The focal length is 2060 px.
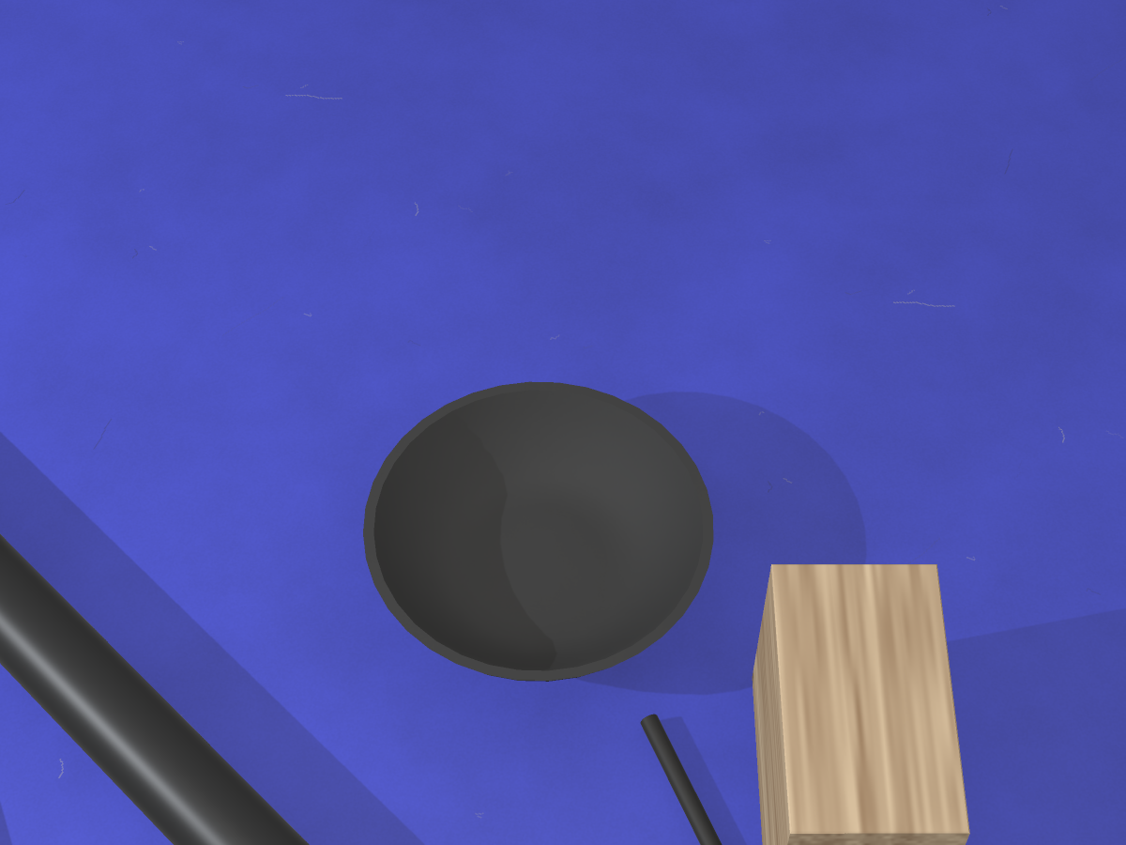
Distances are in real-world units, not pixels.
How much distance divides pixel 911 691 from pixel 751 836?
0.239ft

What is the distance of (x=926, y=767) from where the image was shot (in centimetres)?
49.5

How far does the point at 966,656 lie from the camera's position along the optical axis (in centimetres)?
58.2

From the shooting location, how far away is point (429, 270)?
0.661 meters

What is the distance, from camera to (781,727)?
50.4cm

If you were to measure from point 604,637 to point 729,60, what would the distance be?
9.27 inches

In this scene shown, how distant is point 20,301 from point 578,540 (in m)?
0.198

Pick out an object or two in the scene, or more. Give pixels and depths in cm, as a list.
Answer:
- block [857, 709]: 50.3 cm

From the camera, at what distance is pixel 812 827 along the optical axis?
1.594 ft

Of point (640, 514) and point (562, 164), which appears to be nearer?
point (640, 514)

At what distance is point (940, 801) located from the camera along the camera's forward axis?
49.0cm

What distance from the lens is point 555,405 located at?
60.5 centimetres

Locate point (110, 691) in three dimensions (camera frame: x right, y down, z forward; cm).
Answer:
(-12.0, 7.1, 54.7)

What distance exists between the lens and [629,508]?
60.2cm

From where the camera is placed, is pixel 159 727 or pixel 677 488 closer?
pixel 159 727

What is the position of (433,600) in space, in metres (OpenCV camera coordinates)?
(-0.036, 0.050, 0.583)

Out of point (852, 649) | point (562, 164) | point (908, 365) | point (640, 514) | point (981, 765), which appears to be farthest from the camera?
point (562, 164)

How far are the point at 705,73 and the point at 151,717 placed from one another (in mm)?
303
